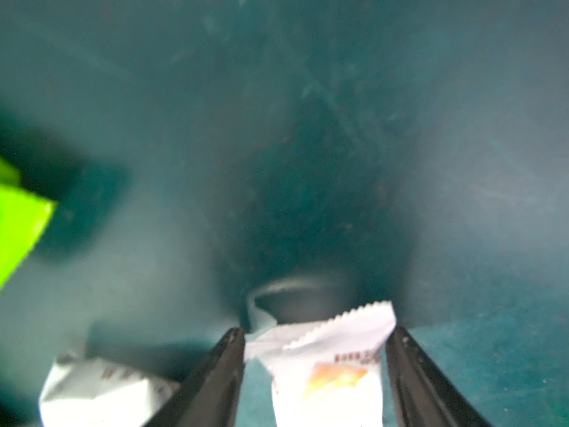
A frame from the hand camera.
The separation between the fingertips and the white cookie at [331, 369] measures 0.012 m.
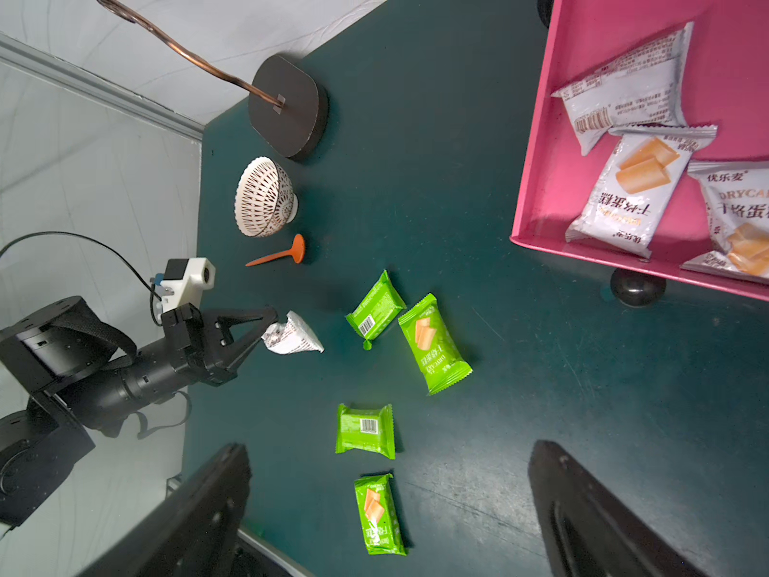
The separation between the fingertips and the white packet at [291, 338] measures 0.303 m.
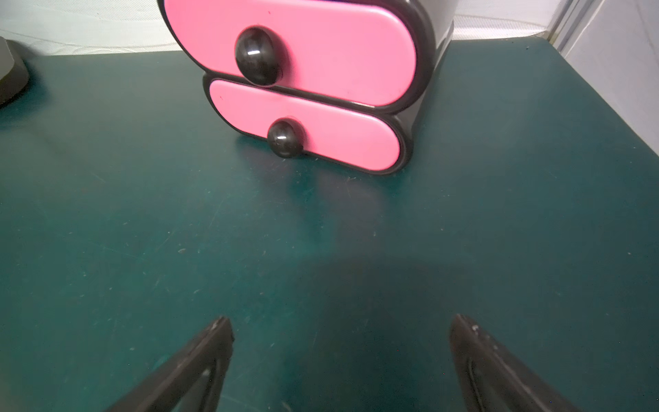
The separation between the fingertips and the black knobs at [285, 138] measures 0.137 m.
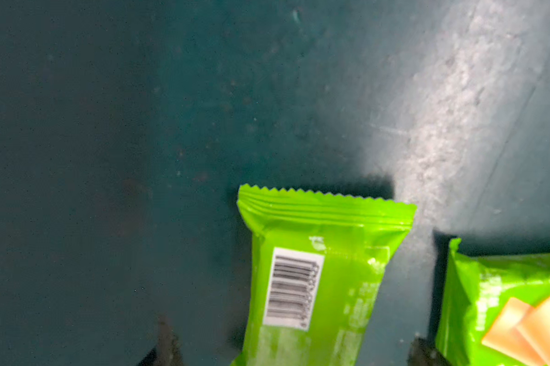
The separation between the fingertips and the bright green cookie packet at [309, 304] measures 0.016 m.
